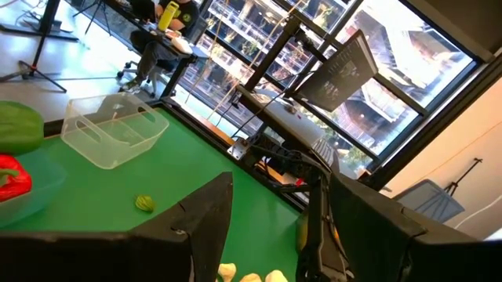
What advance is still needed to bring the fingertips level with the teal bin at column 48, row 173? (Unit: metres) 0.227 m
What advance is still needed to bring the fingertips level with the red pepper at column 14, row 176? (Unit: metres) 0.182 m
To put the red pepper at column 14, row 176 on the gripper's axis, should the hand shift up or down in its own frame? down
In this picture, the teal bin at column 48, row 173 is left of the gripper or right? left
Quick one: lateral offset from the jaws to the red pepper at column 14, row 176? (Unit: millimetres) 308 mm to the left
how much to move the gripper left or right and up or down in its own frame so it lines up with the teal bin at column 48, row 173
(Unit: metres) 0.306 m to the left, 0.108 m down
